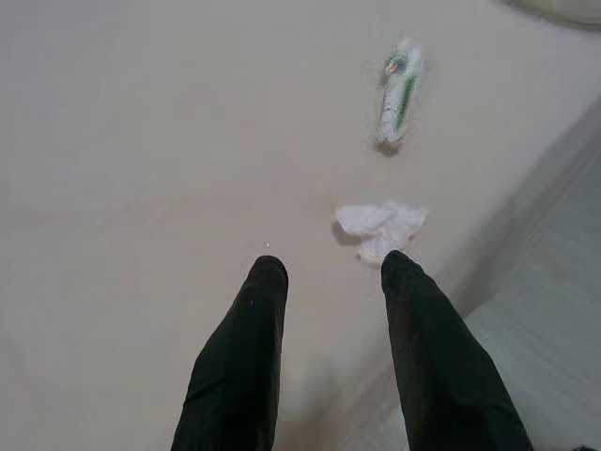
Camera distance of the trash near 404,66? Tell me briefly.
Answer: About 38.9 cm.
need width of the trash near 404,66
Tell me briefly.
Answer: Looks like 2.7 cm.
